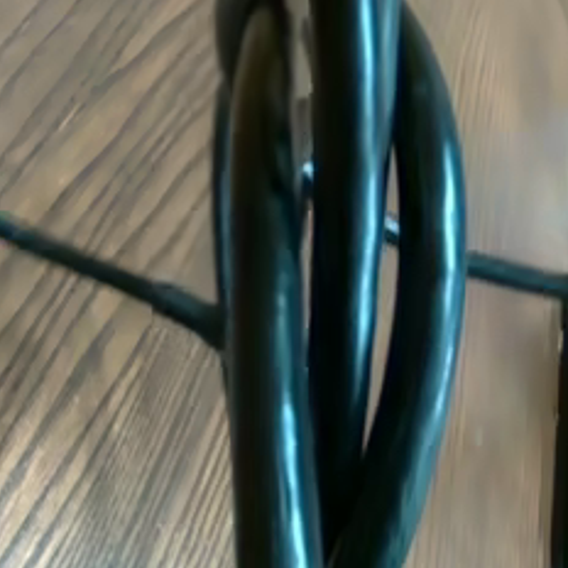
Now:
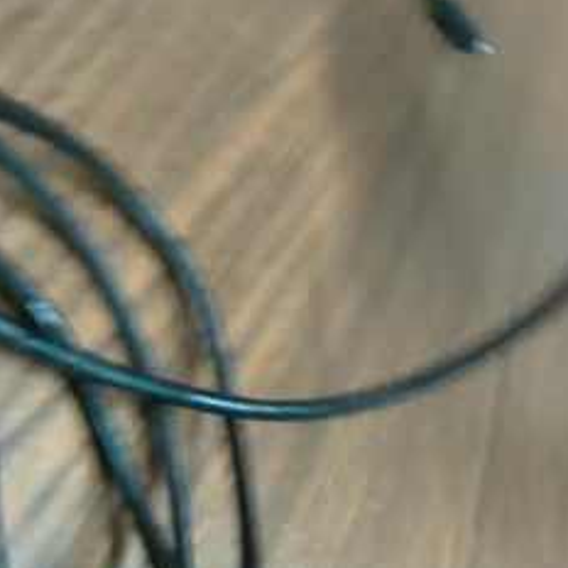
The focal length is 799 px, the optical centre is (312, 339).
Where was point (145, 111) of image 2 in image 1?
out of view
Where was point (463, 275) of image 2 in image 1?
hidden
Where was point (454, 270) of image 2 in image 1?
hidden
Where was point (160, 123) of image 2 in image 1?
out of view
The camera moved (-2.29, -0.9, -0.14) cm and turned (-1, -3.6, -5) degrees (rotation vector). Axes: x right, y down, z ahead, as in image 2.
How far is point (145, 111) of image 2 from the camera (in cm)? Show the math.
Same point in image 1: out of view, so can't triangulate
Depth ≈ 18.9 cm
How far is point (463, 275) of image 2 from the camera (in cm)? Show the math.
Same point in image 1: hidden, so can't triangulate
Depth ≈ 32.7 cm
